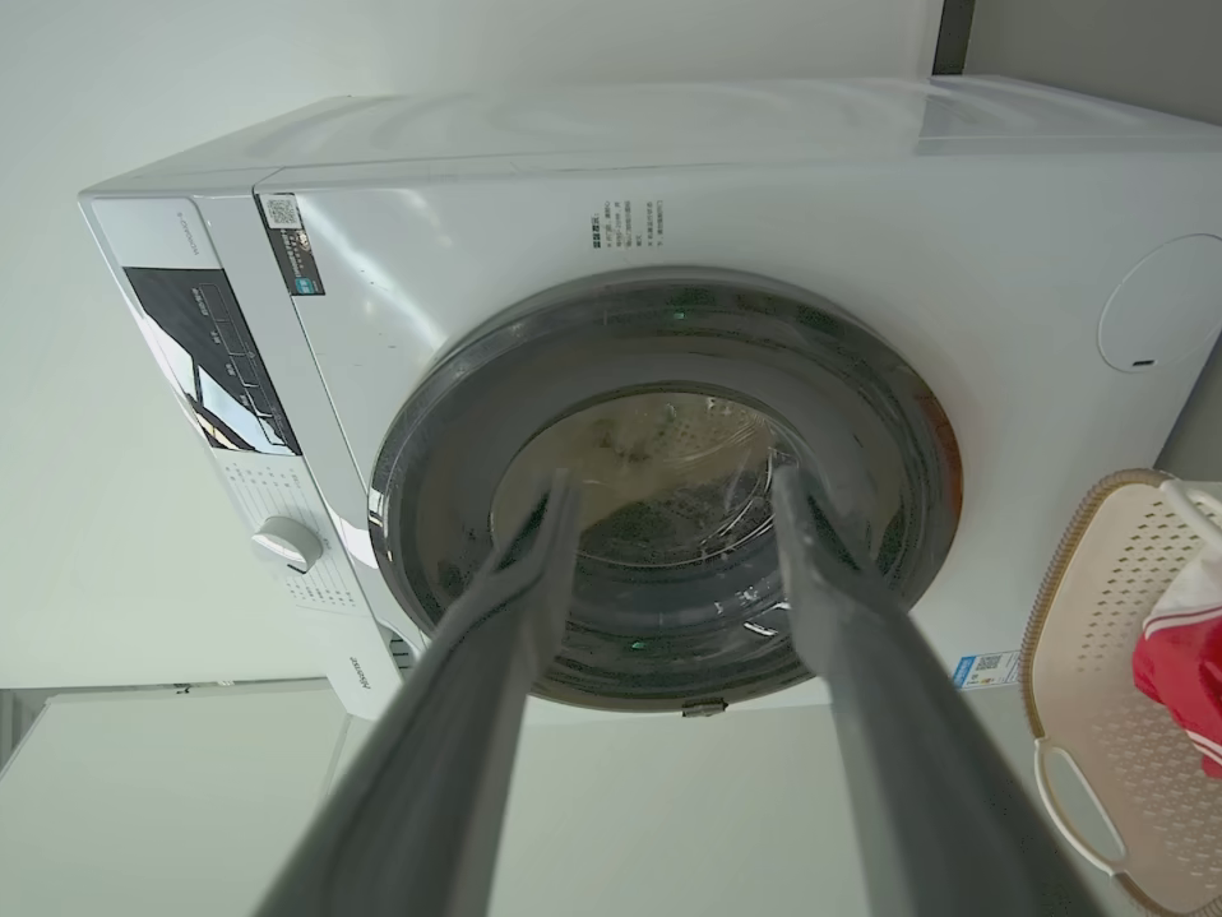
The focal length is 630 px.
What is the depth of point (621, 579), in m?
0.66
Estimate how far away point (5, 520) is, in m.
1.21
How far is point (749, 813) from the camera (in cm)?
133.4
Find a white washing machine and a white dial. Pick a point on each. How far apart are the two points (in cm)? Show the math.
White washing machine: pixel (665, 287), depth ~ 38.9 cm
White dial: pixel (285, 542), depth ~ 53.8 cm
Gap across the image ~ 37.2 cm
Depth gap = 53.8 - 38.9 = 14.9 cm
Distance = sqrt(gap across the image**2 + depth gap**2) = sqrt(37.2**2 + 14.9**2) = 40.1 cm
